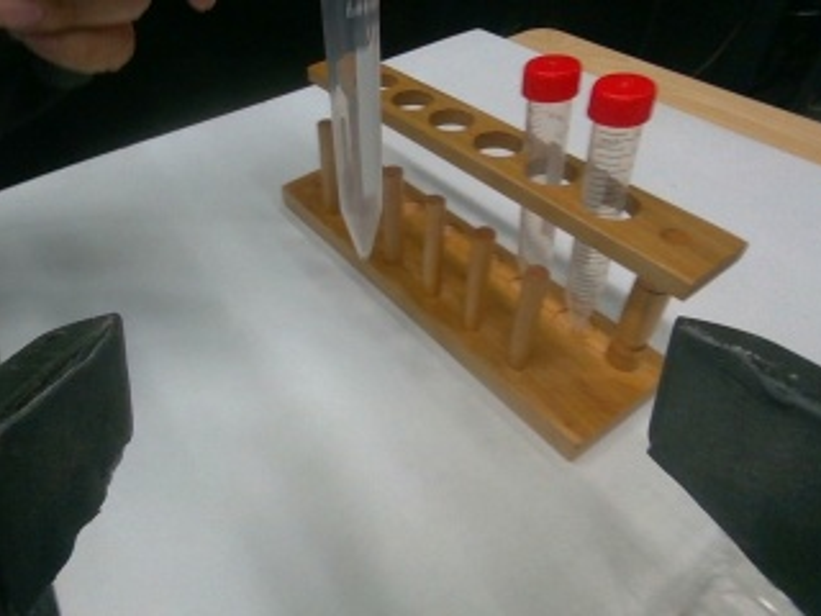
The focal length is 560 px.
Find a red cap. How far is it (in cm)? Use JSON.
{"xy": [622, 96], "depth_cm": 18.6}
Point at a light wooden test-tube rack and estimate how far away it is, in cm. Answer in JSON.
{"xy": [573, 376], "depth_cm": 24.8}
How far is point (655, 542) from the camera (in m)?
0.212
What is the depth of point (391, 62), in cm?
53.1
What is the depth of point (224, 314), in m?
0.314
